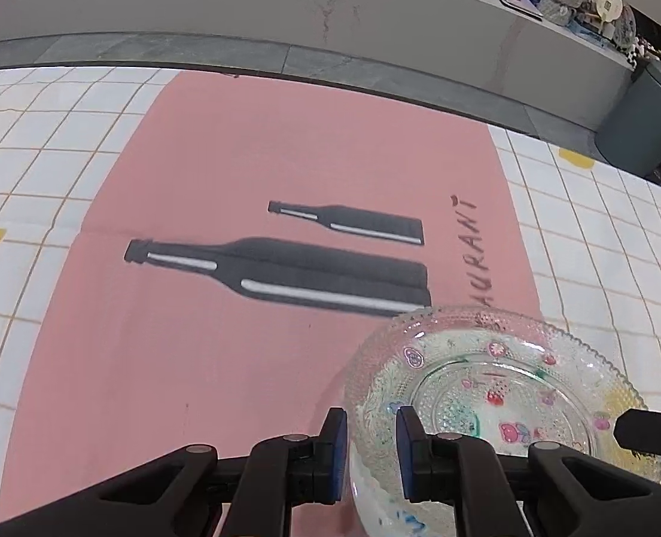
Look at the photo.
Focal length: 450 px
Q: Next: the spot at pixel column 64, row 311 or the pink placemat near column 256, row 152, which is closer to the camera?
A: the spot at pixel column 64, row 311
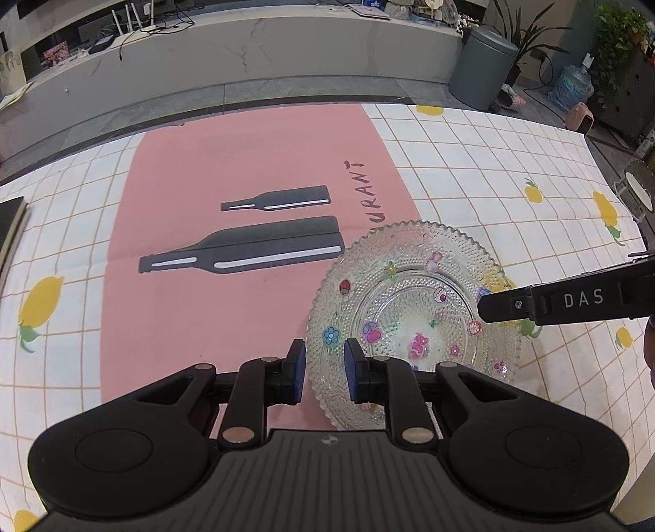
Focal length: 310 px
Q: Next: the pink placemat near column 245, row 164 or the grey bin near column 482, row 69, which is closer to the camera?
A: the pink placemat
